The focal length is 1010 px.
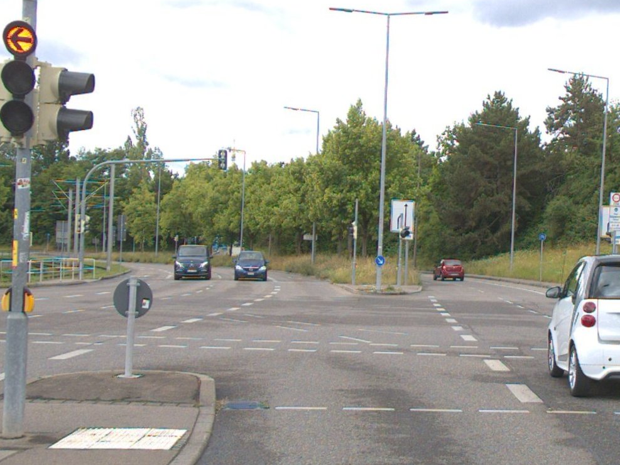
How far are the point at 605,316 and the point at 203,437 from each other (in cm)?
458

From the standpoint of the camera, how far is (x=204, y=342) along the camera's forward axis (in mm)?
17776

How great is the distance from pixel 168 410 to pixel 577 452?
3974 millimetres

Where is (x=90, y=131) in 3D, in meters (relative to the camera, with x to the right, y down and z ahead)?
(-1.70, -0.76, 8.23)

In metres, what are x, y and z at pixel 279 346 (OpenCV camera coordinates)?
(-0.51, 1.82, 17.13)

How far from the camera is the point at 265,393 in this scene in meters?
11.1

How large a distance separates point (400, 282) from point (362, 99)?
20650mm

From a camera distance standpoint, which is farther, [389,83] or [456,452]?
[389,83]

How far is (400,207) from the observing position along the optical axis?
53.2 metres

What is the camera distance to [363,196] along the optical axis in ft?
200

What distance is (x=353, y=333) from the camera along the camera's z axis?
804 inches

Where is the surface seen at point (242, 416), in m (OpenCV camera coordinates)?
(-0.64, 1.68, 9.84)

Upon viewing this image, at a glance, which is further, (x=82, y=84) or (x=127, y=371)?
(x=127, y=371)

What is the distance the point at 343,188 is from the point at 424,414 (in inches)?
2049

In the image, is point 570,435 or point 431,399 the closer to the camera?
point 570,435

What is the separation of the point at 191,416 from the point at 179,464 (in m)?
2.00

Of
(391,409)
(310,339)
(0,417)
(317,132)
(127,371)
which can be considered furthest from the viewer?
(317,132)

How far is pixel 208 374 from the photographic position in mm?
12615

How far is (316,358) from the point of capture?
14.9 m

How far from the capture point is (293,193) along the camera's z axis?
79.2 meters

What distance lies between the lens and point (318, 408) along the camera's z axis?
10086 millimetres

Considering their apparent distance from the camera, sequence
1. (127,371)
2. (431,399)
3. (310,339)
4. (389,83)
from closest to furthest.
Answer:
(431,399), (127,371), (310,339), (389,83)

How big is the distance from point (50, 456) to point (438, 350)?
32.7 ft
